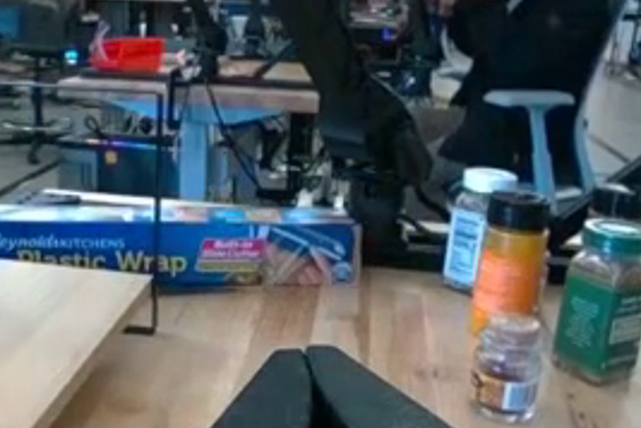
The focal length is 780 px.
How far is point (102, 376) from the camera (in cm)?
52.2
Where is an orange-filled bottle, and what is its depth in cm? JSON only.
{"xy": [514, 256], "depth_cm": 57.8}
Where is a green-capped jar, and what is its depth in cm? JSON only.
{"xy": [610, 277], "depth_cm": 52.4}
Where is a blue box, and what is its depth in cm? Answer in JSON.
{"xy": [231, 244], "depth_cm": 68.2}
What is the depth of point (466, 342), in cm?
59.7
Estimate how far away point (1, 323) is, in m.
0.486
